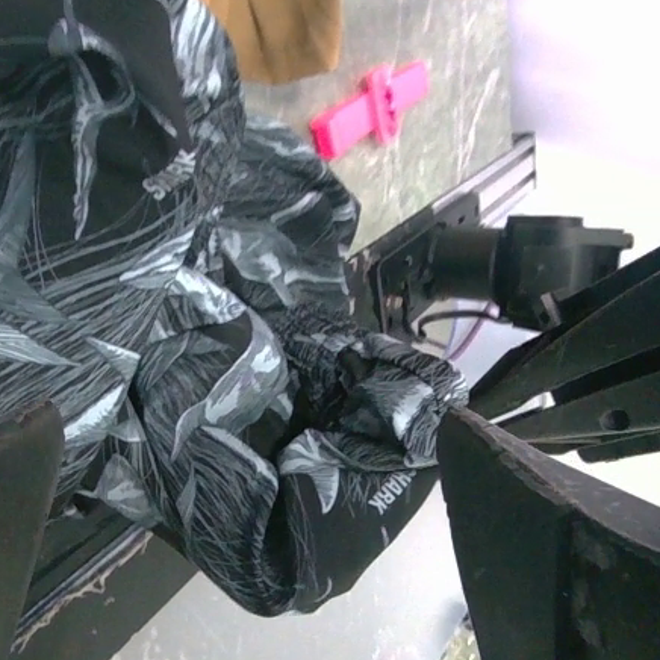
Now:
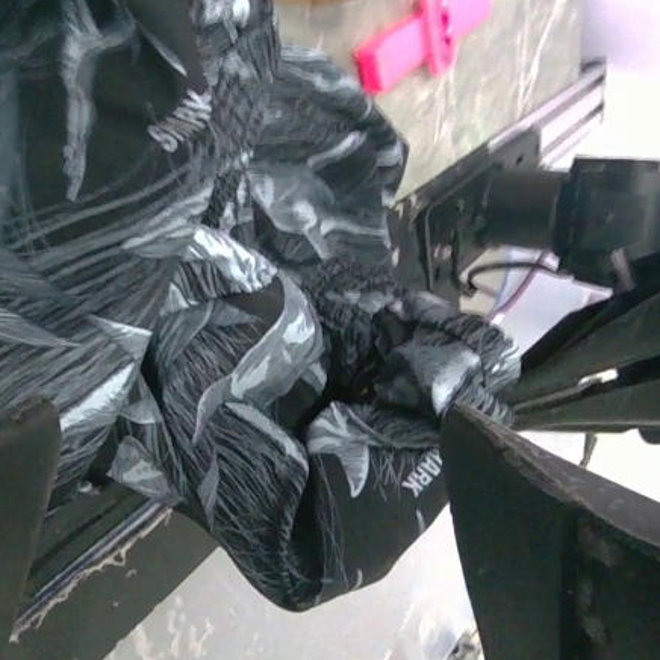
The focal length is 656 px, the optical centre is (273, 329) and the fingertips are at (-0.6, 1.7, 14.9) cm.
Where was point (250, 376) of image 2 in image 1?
[223, 402]
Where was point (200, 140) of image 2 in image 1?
[185, 189]
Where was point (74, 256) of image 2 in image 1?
[78, 286]
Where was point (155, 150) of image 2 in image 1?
[146, 198]
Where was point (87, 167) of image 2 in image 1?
[89, 211]
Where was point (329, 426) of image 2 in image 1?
[302, 449]
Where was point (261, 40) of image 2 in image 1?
[229, 111]
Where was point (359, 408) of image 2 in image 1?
[330, 435]
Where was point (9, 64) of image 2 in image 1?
[27, 127]
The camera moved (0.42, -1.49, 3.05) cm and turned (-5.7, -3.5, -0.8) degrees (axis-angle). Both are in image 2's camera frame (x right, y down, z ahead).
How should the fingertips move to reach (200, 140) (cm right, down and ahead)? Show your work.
Match in image 1: (185, 189)
Lens distortion: small
With the camera's turn undone = (185, 189) rotated by (5.7, 3.5, 0.8) degrees = (226, 119)
Shift in x = 226 - 200 = 26 px
Pixels from centre = 226 - 273 = -47 px
Depth = (focal length * move right - pixels from centre * move ahead) / shift = (656 * 0.42 - (-47) * 3.05) / 26 = (275.52 - (-143.35)) / 26 = 418.87 / 26 = 16.1 cm
Right of the camera = (x - centre x) * depth / focal length = (200 - 273) * 16.1 / 656 = -1.8 cm
Down from the camera = (y - centre y) * depth / focal length = (140 - 329) * 16.1 / 656 = -4.6 cm
Offset = (right, down, depth) - fingertips = (-1.8, -4.6, 16.1) - (-0.6, 1.7, 14.9) = (-1.2, -6.3, 1.2) cm
If I closed now, would that point be between the fingertips? no
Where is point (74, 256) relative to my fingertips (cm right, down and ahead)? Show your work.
Match in image 1: (78, 286)
Lens distortion: small
With the camera's turn undone = (78, 286) rotated by (5.7, 3.5, 0.8) degrees = (120, 219)
Shift in x = 120 - 74 = 46 px
Pixels from centre = 120 - 273 = -153 px
Depth = (focal length * move right - pixels from centre * move ahead) / shift = (656 * 0.42 - (-153) * 3.05) / 46 = (275.52 - (-466.65)) / 46 = 742.17 / 46 = 16.1 cm
Right of the camera = (x - centre x) * depth / focal length = (74 - 273) * 16.1 / 656 = -4.9 cm
Down from the camera = (y - centre y) * depth / focal length = (256 - 329) * 16.1 / 656 = -1.8 cm
Offset = (right, down, depth) - fingertips = (-4.9, -1.8, 16.1) - (-0.6, 1.7, 14.9) = (-4.3, -3.5, 1.2) cm
If I closed now, would that point be between the fingertips? no
